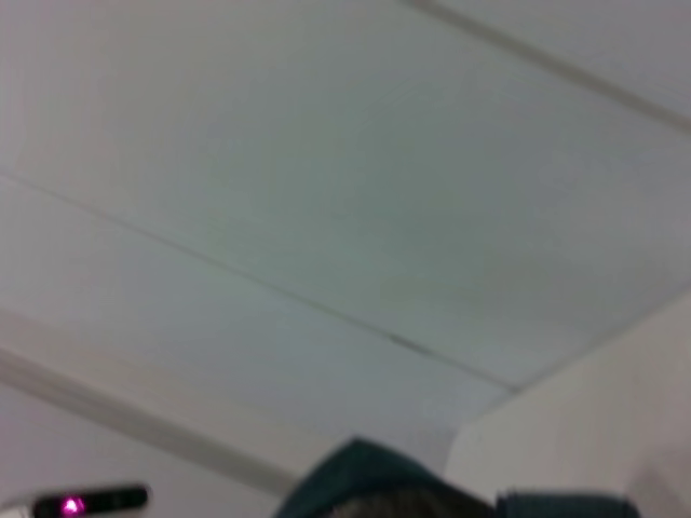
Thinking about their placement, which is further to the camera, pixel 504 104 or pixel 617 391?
pixel 617 391

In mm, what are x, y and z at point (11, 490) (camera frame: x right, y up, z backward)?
(-522, -352, -1007)

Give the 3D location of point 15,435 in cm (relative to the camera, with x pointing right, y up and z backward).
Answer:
(-52.5, -27.2, -102.8)

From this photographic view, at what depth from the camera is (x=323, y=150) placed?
0.47 meters

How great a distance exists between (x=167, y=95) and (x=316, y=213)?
0.14 m

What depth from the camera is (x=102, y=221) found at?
0.61 metres

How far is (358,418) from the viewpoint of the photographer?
2.767 ft

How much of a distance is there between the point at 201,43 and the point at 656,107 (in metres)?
0.28

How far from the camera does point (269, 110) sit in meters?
0.45

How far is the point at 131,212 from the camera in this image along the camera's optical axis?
0.59m

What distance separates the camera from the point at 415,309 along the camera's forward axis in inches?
24.09

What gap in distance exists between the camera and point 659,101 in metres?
0.37

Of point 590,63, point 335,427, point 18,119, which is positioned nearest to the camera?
point 590,63

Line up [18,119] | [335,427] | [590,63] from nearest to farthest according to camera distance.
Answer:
[590,63] < [18,119] < [335,427]

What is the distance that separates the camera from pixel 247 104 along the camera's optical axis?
0.45 meters

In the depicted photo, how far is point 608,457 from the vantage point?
52.2cm

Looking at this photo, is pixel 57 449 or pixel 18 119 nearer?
pixel 18 119

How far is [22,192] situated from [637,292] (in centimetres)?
54.3

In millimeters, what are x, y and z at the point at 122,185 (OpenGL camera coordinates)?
(-195, 64, -557)

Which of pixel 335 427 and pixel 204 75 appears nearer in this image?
pixel 204 75

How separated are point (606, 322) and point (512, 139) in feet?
0.73

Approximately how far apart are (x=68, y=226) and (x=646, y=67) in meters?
0.52

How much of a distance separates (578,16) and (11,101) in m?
0.41
